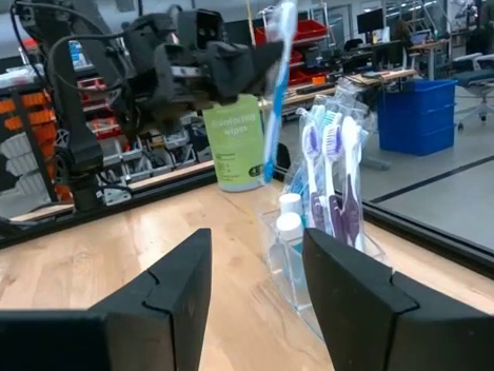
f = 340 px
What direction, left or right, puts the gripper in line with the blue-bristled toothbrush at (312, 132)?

Right

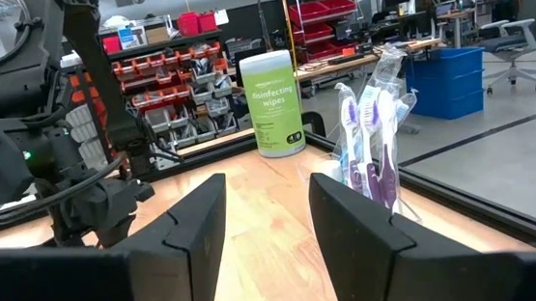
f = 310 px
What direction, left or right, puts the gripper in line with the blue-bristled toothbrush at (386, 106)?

Right

